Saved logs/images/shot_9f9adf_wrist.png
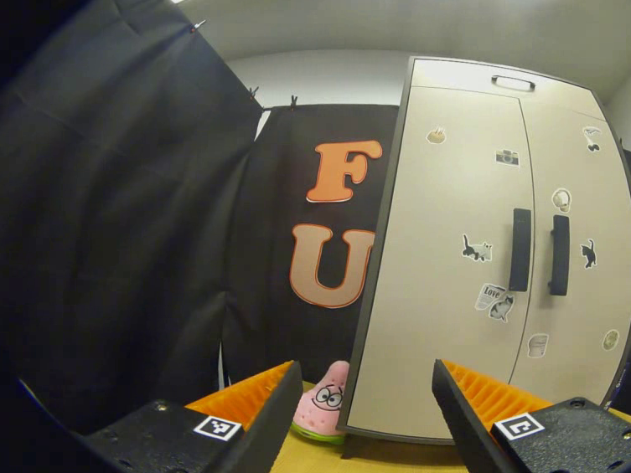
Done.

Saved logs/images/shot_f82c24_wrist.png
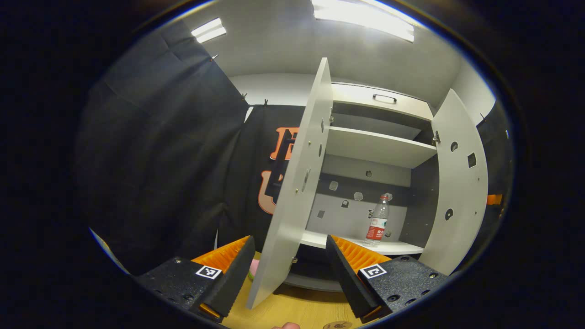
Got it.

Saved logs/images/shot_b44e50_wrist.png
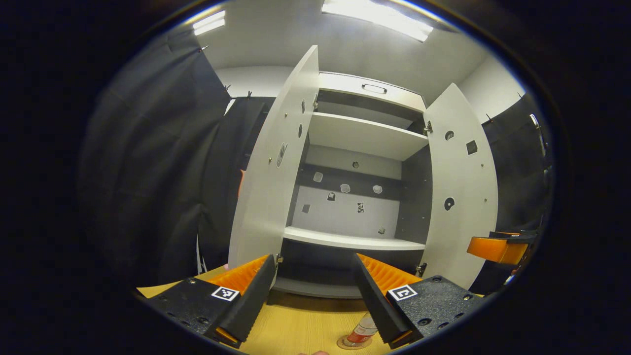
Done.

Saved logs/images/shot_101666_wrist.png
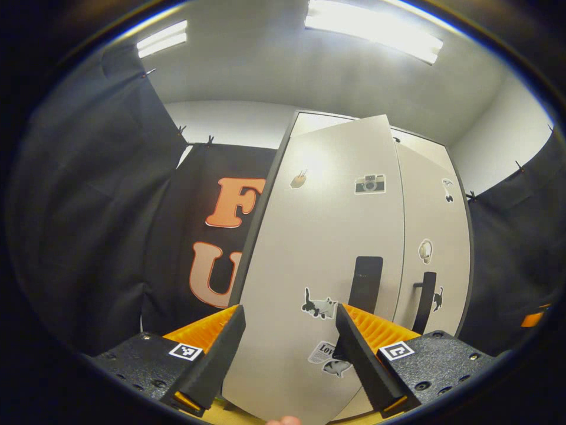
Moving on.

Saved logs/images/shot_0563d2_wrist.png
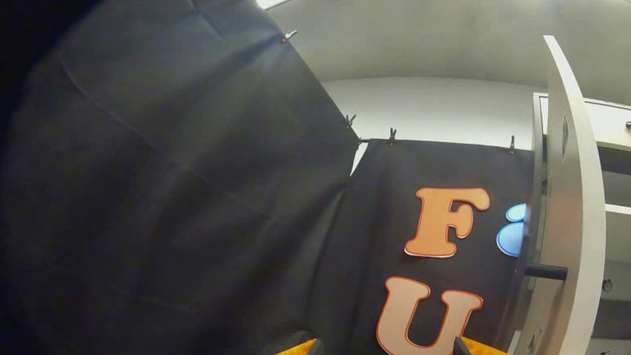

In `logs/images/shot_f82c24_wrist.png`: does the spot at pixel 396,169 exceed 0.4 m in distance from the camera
yes

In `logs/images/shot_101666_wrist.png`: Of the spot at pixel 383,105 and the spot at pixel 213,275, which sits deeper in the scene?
It would be the spot at pixel 383,105.

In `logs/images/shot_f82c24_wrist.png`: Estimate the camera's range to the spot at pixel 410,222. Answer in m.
It's about 0.472 m away.

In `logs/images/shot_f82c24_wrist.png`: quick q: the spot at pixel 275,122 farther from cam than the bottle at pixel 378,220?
yes

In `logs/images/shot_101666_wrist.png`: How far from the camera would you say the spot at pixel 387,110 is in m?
1.299 m from the camera.

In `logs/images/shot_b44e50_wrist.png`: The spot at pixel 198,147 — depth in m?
0.759 m.

